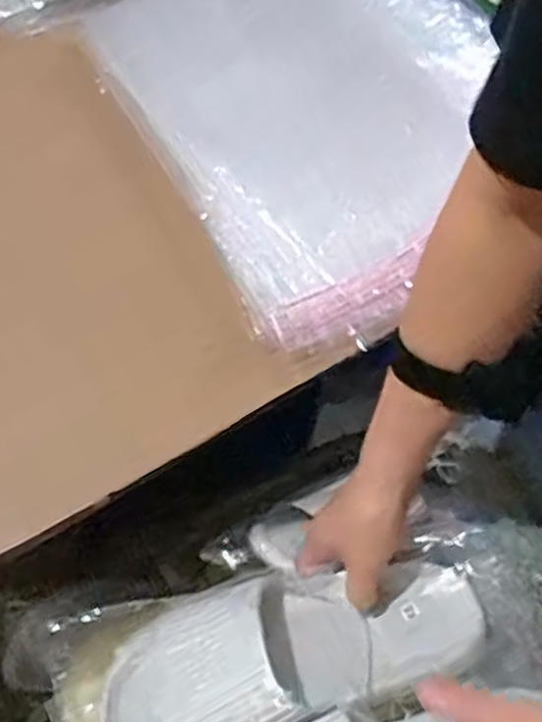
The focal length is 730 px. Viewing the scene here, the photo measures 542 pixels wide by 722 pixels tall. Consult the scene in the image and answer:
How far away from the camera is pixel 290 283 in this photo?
1.854 ft

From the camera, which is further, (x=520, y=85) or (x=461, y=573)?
(x=461, y=573)

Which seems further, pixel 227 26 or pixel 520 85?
pixel 227 26

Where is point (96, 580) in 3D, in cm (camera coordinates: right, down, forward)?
(-17.1, 21.4, 71.5)

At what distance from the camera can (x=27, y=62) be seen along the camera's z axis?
719 mm

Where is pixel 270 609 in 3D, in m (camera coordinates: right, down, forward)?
(-0.001, 0.165, 0.493)

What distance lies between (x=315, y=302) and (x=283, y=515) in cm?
21.9

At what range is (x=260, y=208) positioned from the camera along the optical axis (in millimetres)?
592

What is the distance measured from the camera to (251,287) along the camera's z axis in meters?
0.564

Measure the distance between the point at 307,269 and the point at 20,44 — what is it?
1.332 ft

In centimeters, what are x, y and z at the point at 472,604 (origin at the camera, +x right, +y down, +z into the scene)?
(14.1, 17.0, 52.6)

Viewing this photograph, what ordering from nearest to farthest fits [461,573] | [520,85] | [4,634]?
[520,85] → [461,573] → [4,634]

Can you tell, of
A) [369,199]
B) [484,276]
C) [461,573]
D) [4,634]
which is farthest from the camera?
[4,634]

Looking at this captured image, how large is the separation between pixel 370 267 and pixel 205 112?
0.257 metres

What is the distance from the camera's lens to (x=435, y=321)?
42.0 centimetres

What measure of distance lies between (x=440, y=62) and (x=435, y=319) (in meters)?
0.381

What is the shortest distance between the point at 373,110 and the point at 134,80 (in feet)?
0.783

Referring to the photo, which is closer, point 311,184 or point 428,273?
point 428,273

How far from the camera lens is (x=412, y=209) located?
61.4cm

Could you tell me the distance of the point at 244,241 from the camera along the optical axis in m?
0.580

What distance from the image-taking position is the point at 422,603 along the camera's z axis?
53.2 cm

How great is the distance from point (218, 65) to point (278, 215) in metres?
0.236

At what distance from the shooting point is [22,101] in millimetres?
710
